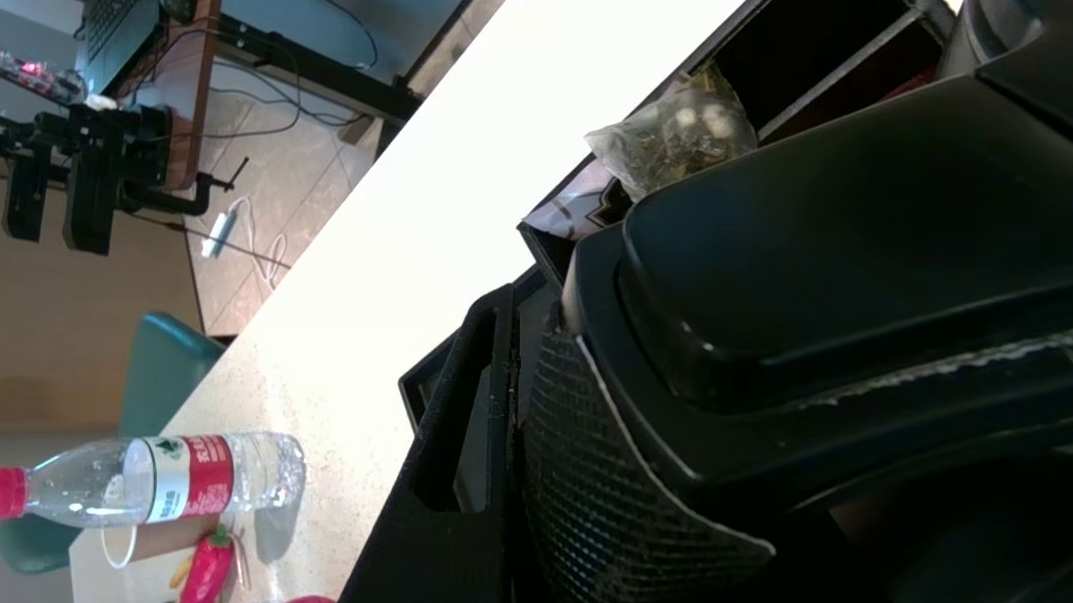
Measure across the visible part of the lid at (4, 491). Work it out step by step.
Real size ≈ 3.4 cm
Edge pixels: (4, 467), (4, 519)
Apparent size = 519 − 467 = 52 px
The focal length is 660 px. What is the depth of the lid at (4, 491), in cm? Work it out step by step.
Depth = focal length × real size ÷ apparent size = 660 × 3.4 ÷ 52 = 43.2 cm
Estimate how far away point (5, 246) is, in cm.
237.7
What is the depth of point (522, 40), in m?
0.434
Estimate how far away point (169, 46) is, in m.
0.961
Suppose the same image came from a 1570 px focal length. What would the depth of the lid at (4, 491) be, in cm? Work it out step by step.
Depth = focal length × real size ÷ apparent size = 1570 × 3.4 ÷ 52 = 102.7 cm
